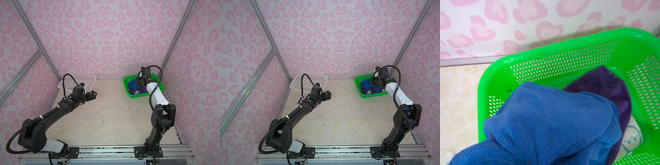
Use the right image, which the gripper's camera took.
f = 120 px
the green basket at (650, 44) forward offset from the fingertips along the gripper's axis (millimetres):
197
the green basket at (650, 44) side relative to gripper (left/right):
right
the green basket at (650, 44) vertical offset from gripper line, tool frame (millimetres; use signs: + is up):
57
